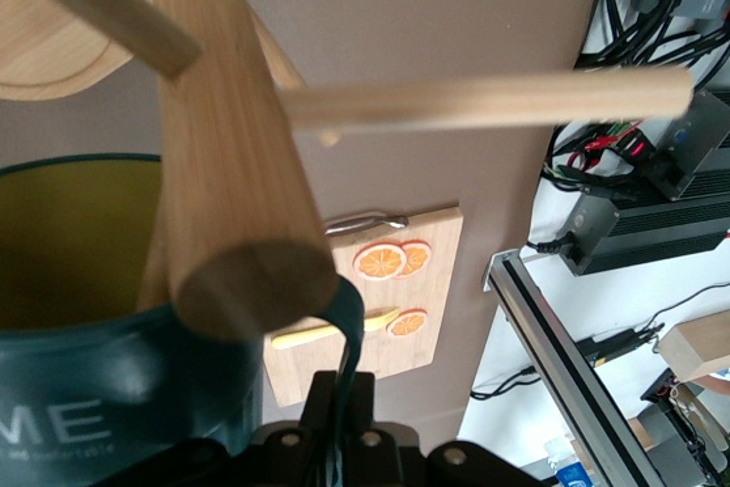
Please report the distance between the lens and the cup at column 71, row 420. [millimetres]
Looking through the camera, the cup at column 71, row 420 is about 98mm away.
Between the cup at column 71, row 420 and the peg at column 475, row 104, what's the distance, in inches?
Taking depth into account, the cup at column 71, row 420 and the peg at column 475, row 104 are 3.9in apart.
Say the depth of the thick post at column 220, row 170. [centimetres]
The distance from the camera to the thick post at column 220, row 170 is 8.0cm.
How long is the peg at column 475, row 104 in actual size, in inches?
In the real world, the longest dimension of the peg at column 475, row 104 is about 3.0in.
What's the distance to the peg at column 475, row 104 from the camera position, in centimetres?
The distance from the camera to the peg at column 475, row 104 is 9.6cm.
